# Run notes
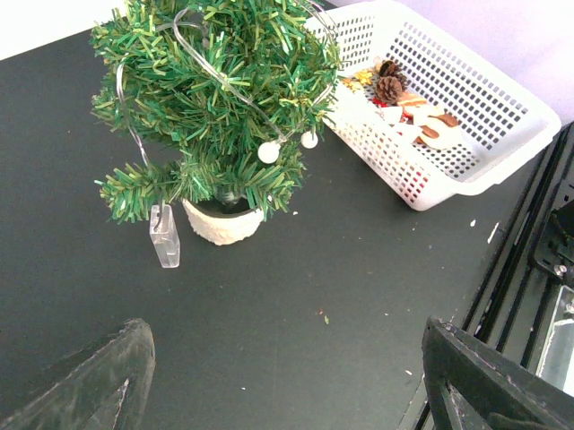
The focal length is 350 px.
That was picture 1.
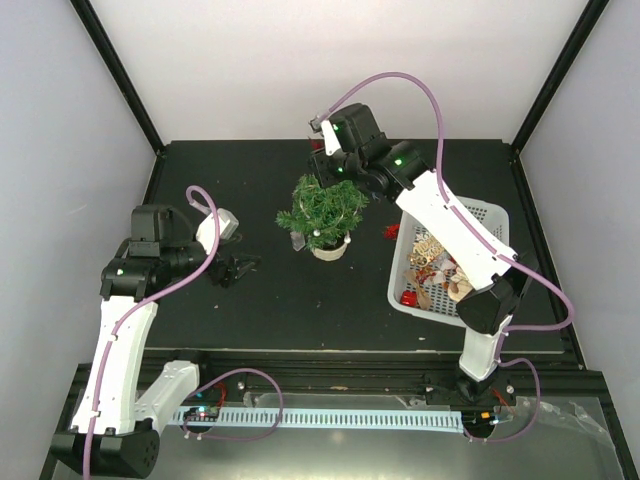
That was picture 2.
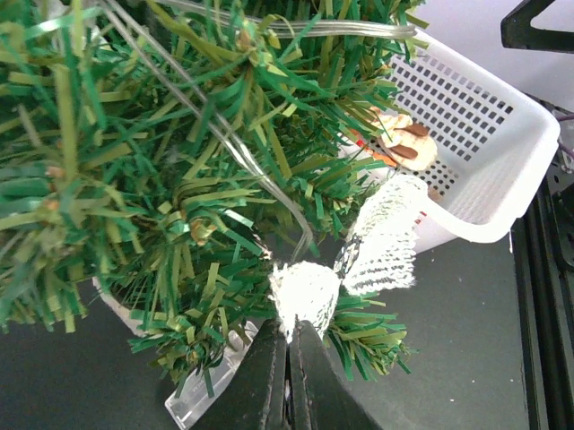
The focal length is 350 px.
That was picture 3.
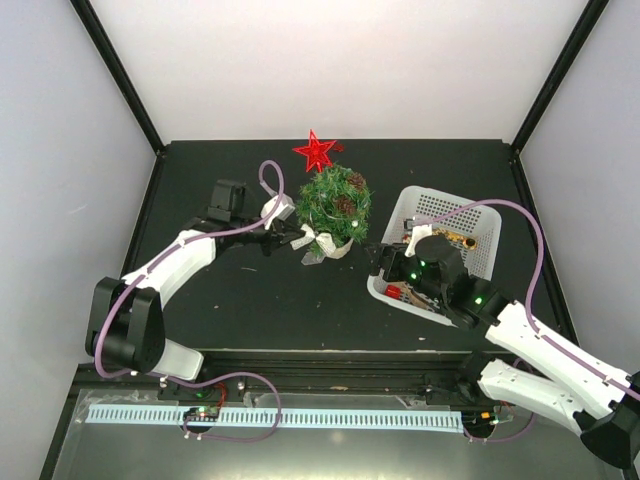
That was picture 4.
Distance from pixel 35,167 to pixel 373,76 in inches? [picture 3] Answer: 3.5 inches.
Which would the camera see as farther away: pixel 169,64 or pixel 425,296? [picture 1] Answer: Pixel 425,296.
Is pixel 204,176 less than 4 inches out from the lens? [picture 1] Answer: No.
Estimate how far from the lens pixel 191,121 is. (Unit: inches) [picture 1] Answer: 9.1 inches.
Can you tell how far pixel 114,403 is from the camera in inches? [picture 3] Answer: 8.8 inches.
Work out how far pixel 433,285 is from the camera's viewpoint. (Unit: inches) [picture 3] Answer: 13.3 inches.
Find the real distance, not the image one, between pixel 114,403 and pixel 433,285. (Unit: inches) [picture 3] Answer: 11.1 inches.
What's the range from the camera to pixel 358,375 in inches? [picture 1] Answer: 14.1 inches.
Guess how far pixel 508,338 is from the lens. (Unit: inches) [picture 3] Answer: 12.7 inches.
